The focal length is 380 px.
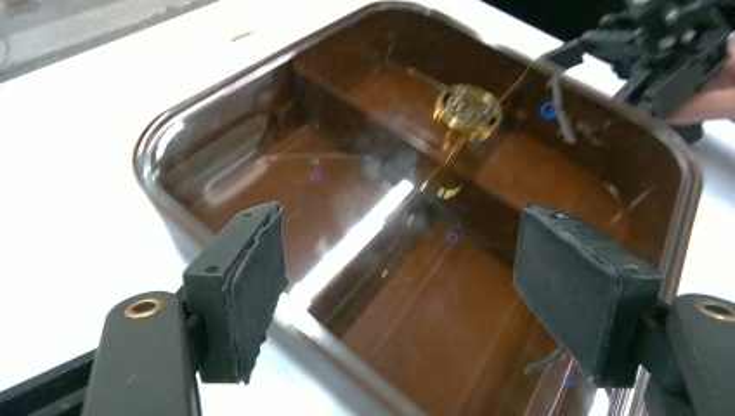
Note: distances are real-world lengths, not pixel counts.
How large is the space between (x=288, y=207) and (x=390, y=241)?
0.229 ft

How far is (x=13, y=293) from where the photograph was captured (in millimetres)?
195

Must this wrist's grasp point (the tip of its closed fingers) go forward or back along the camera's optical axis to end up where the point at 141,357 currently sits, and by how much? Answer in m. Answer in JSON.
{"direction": "back", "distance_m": 0.059}

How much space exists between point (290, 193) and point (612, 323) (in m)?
0.209

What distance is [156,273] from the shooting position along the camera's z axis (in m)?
0.211

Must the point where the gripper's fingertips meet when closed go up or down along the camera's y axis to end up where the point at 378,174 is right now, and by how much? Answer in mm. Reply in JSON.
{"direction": "up", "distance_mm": 31}

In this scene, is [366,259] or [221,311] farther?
[366,259]

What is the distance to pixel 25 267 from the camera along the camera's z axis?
0.204 metres

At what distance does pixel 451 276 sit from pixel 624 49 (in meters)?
0.250

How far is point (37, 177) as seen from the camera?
23.6cm

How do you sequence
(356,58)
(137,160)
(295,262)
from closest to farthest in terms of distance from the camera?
1. (137,160)
2. (295,262)
3. (356,58)

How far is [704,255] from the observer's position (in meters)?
0.266

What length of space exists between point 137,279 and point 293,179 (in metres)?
0.109

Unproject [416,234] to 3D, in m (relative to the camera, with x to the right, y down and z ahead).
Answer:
(0.032, 0.017, 0.243)

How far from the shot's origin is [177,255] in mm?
218

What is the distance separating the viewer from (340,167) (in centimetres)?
26.7

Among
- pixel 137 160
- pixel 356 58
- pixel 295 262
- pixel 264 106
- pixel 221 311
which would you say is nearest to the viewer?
pixel 221 311

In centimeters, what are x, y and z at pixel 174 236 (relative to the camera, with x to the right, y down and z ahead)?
(-9.5, 1.4, 18.5)

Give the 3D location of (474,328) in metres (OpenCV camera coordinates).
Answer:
(0.060, 0.068, 0.213)

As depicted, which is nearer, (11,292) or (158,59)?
(11,292)

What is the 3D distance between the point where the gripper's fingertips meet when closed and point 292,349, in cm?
9.8

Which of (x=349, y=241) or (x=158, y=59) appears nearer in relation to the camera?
(x=349, y=241)

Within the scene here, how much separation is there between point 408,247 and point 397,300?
36 millimetres

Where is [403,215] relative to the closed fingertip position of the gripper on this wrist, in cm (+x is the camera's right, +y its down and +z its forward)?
(1.4, -0.3, 13.6)

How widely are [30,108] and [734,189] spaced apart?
0.552 metres

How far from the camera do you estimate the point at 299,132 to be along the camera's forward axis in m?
0.281

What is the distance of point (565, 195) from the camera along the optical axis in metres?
0.278
